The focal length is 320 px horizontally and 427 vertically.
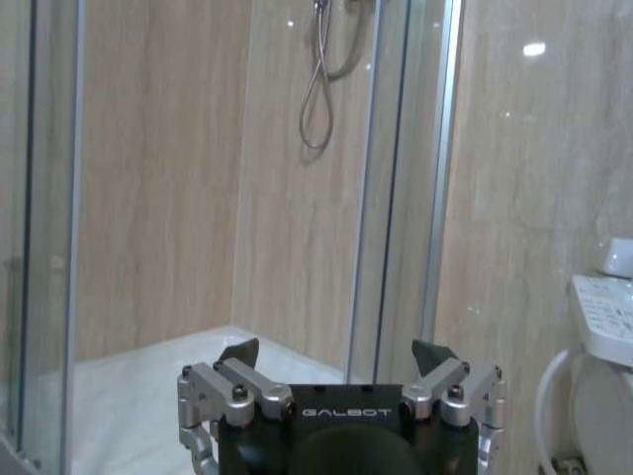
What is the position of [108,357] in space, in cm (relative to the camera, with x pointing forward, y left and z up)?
(102.0, 69.8, -27.0)

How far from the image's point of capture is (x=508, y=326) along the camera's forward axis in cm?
89.9

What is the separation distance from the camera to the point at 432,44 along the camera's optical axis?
0.996 metres

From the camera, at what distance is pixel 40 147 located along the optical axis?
1.760 ft

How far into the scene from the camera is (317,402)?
0.136m

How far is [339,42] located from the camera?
1.165 meters

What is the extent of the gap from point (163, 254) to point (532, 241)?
1169mm

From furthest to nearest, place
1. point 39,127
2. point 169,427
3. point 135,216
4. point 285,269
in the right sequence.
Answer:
point 285,269 → point 135,216 → point 169,427 → point 39,127

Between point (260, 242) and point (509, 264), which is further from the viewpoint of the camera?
point (260, 242)

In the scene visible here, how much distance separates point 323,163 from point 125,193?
2.182 ft

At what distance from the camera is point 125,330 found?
3.477 feet

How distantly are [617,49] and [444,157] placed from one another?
42.1 cm

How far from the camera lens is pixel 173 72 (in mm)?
1111

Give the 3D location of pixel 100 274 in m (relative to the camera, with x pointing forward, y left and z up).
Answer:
(0.977, 0.693, -0.068)

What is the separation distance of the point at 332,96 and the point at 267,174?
35.0 centimetres

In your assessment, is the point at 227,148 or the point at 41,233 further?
the point at 227,148

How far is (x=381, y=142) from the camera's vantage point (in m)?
0.660

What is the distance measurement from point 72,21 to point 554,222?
43.01 inches

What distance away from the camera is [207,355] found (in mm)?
1197

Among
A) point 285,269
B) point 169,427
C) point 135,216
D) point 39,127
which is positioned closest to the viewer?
point 39,127

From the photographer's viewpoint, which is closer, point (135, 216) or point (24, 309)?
point (24, 309)

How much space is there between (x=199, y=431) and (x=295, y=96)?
3.977 ft

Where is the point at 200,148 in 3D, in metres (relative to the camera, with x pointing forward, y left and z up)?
(1.229, 0.480, 0.277)
